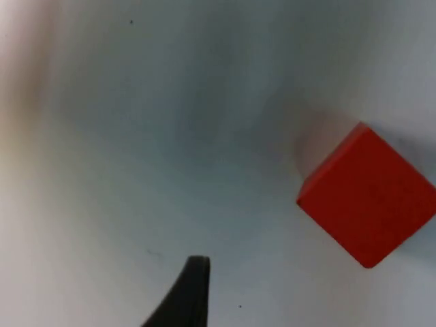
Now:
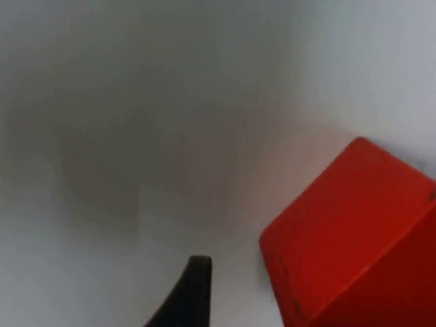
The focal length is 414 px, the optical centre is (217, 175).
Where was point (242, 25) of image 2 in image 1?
[295, 68]
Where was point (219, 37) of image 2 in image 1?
[284, 74]
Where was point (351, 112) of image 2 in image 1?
[355, 112]
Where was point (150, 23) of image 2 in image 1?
[250, 69]
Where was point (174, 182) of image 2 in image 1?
[258, 148]
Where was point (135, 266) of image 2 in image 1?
[236, 195]
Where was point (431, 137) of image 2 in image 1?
[405, 126]
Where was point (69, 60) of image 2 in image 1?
[213, 87]
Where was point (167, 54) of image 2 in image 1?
[258, 83]
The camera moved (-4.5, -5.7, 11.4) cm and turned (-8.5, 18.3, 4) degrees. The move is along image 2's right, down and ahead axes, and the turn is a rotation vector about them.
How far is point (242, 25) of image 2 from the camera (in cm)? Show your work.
Same point in image 1: (295, 68)
Lens distortion: small
Corrected for the turn = (295, 68) rotated by (8.5, -18.3, -4) degrees = (152, -1)
Disparity in x = 152 - 242 = -90 px
Pixels from centre = 152 - 217 = -65 px
Depth = (focal length * move right - pixels from centre * move ahead) / disparity = (414 * (-4.5) - (-65) * 11.4) / (-90) = (-1863 - (-741)) / (-90) = -1122 / (-90) = 12.5 cm
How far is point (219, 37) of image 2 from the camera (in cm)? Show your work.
Same point in image 1: (284, 74)
Lens distortion: small
Corrected for the turn = (284, 74) rotated by (8.5, -18.3, -4) degrees = (141, 5)
Disparity in x = 141 - 219 = -78 px
Pixels from centre = 141 - 217 = -76 px
Depth = (focal length * move right - pixels from centre * move ahead) / disparity = (414 * (-4.5) - (-76) * 11.4) / (-78) = (-1863 - (-866.4)) / (-78) = -996.6 / (-78) = 12.8 cm
